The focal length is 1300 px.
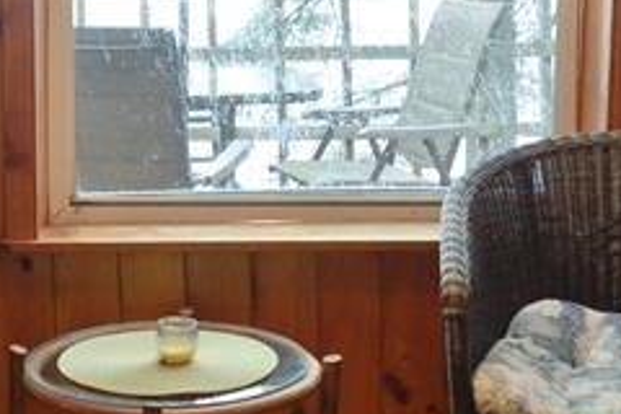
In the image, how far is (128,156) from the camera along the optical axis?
2798mm

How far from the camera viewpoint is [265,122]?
2.81 meters

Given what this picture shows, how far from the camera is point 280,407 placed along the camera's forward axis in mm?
2068

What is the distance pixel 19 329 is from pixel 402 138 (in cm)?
92

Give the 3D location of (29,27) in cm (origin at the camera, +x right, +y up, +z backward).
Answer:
(-55, 35, -251)

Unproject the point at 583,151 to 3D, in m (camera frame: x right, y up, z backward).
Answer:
(0.51, 0.11, -2.47)

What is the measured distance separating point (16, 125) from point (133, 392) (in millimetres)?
722

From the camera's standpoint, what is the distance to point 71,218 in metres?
2.74

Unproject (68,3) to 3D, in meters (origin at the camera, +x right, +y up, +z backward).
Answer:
(-0.51, 0.43, -2.70)

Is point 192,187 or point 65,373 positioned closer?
point 65,373

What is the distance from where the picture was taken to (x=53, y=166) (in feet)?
8.94

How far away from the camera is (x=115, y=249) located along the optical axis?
2572 mm

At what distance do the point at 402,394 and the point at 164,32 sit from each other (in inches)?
35.6

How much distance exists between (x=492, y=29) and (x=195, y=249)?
2.62 ft

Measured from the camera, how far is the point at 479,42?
280cm

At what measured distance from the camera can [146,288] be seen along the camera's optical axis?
2.61 metres

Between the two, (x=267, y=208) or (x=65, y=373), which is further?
(x=267, y=208)

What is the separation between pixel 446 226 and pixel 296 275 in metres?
0.49

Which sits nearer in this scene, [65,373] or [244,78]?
[65,373]

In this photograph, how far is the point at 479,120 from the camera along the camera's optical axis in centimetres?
283

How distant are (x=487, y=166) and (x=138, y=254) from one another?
711mm
